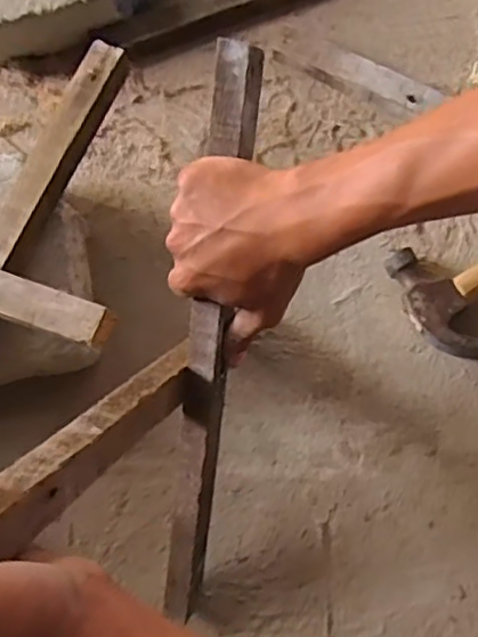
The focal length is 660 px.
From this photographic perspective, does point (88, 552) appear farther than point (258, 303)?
Yes

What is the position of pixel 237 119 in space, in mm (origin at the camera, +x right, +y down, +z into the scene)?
(1, -123, 420)

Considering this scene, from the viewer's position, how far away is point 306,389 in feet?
1.959

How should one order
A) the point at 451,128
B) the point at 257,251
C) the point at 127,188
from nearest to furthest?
1. the point at 451,128
2. the point at 257,251
3. the point at 127,188

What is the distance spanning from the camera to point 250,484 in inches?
22.84

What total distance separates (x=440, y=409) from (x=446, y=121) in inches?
12.32

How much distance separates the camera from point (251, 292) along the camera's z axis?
1.371ft

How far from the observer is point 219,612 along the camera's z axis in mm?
554

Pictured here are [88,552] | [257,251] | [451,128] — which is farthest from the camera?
[88,552]

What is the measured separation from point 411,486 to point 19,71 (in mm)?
557

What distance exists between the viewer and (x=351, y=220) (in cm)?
36.1

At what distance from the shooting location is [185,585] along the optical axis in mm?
521

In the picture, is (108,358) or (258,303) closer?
(258,303)

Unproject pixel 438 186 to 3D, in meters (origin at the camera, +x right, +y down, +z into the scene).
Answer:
(0.103, -0.067, 0.332)

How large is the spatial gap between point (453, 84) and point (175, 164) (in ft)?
0.939

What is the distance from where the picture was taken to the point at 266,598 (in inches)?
21.72

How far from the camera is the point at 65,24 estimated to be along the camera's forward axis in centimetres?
66.3

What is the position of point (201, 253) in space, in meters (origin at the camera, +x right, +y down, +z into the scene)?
(-0.022, -0.039, 0.415)

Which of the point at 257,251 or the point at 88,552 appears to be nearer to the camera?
the point at 257,251

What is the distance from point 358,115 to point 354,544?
0.411 m

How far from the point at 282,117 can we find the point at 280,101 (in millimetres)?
18

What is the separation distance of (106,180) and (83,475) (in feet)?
1.221

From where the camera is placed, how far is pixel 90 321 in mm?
497
